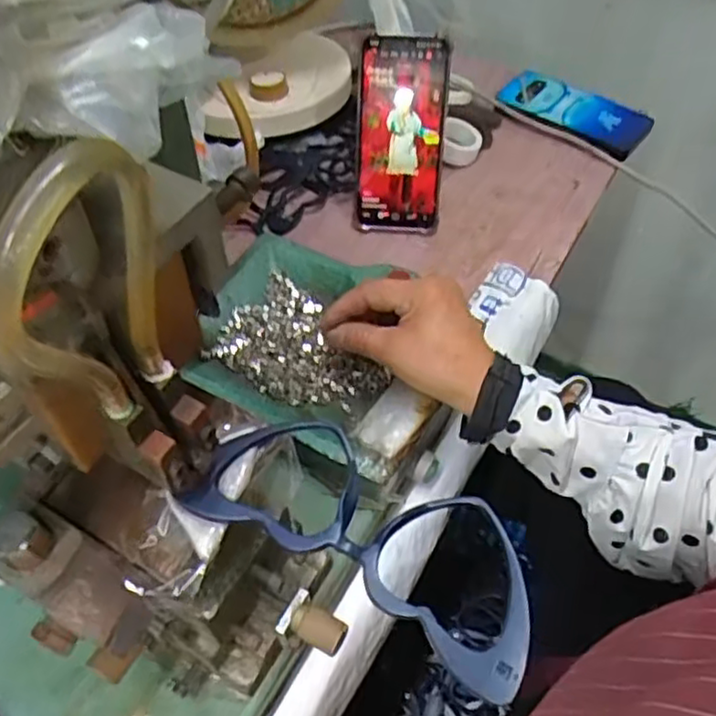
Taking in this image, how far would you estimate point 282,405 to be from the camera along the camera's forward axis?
45.2 centimetres

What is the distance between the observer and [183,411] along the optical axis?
0.836 feet

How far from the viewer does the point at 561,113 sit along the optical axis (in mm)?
739

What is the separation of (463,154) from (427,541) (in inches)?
16.38

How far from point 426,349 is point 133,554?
0.666 ft

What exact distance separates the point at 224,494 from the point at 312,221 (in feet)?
1.38

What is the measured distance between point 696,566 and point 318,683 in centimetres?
23.7

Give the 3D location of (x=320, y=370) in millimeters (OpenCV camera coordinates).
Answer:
(-26, 9, 479)

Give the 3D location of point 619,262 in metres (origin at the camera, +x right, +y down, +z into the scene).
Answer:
(0.408, -0.149, 1.072)

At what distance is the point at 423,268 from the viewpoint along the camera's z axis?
627mm

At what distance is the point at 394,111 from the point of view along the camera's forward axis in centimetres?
59.7

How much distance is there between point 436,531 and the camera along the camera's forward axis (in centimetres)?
49.4

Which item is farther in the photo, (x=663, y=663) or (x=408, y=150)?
(x=408, y=150)

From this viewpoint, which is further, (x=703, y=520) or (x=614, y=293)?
(x=614, y=293)

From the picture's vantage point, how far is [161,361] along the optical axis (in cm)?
24.4

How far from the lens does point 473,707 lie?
70.1 cm

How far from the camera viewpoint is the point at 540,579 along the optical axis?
97.4 cm

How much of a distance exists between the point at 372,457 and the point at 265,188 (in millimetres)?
348

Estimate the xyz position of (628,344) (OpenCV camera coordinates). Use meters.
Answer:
(0.481, -0.024, 1.220)

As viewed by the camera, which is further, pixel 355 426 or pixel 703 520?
pixel 355 426

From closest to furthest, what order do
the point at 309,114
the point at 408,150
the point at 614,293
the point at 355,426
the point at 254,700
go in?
the point at 254,700, the point at 355,426, the point at 408,150, the point at 309,114, the point at 614,293

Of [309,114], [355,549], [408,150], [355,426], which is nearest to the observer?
[355,549]

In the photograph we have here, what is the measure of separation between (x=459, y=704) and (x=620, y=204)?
0.66 metres
